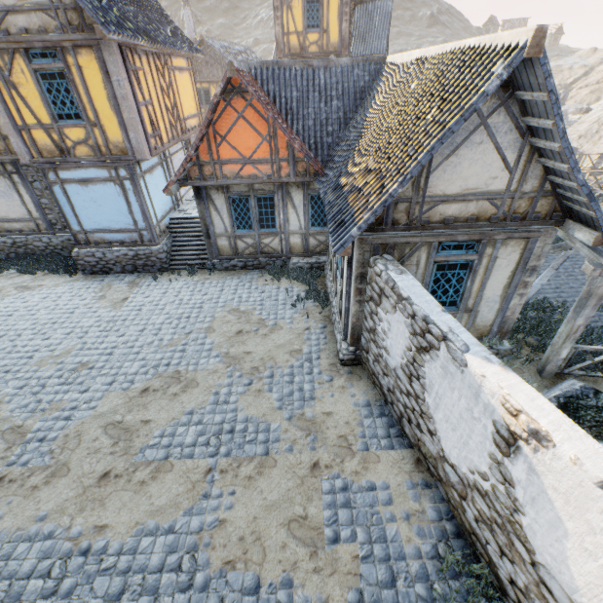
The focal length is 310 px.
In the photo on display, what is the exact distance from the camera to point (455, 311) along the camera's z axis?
7.33m

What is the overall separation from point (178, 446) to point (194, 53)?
1626cm

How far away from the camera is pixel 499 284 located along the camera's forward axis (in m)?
6.95

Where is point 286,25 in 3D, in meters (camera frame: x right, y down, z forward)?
(-0.80, -15.26, 17.35)

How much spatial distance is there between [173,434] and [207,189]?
7.71 metres

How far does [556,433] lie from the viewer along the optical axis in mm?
3192

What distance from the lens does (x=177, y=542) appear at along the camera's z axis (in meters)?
5.06

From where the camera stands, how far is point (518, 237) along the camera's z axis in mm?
6226

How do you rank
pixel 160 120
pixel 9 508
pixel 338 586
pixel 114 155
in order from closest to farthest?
pixel 338 586 → pixel 9 508 → pixel 114 155 → pixel 160 120

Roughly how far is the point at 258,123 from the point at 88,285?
8.49m

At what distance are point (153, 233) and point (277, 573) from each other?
1085cm

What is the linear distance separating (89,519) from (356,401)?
539cm

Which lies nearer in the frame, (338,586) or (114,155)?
(338,586)

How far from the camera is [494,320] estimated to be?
297 inches

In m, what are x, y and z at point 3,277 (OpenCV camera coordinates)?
(-11.72, -0.95, 12.41)

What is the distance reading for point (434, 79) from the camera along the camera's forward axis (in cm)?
589

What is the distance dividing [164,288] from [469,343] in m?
10.1

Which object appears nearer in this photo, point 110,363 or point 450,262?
point 450,262

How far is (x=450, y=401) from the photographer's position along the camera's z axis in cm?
471

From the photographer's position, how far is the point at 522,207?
6.14 m

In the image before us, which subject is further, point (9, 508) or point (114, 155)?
point (114, 155)

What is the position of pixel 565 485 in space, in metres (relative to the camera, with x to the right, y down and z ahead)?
(2.65, 1.85, 3.09)

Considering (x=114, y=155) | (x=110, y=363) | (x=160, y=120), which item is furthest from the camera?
(x=160, y=120)
